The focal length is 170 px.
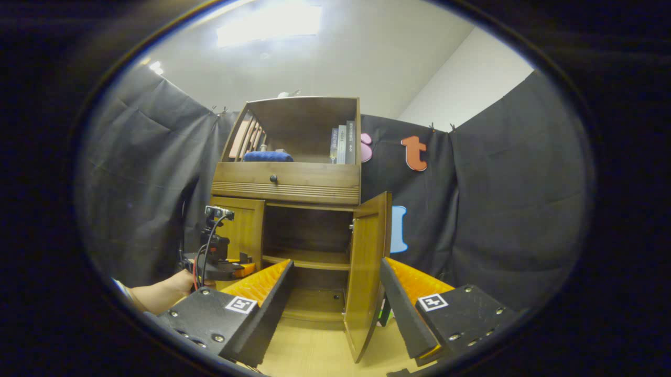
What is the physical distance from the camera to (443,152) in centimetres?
101.9

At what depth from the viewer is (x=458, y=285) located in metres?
0.66

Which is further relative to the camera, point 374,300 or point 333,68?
point 333,68

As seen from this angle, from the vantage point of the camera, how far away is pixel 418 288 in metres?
0.09

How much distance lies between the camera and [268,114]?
31.27 inches

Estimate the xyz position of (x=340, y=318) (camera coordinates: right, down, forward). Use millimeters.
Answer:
(18, 537, 466)

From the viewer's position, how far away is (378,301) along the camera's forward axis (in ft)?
0.67

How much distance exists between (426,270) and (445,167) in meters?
0.77

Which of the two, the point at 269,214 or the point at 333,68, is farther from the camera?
the point at 333,68

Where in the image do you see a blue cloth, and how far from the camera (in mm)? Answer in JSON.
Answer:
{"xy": [267, 156], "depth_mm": 567}

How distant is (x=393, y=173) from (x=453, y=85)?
5.216 ft

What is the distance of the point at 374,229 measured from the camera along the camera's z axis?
28.3 cm

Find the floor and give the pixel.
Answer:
(314, 345)

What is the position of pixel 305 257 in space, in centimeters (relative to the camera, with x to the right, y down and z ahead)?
(-12.1, 29.4, 61.5)

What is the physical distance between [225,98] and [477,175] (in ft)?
10.86

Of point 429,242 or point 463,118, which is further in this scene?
point 463,118

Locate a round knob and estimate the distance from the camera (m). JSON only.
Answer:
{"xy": [272, 179], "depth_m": 0.498}

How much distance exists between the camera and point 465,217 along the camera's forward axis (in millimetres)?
798

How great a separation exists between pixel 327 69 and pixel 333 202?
2267 millimetres

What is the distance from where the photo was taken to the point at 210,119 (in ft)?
2.73
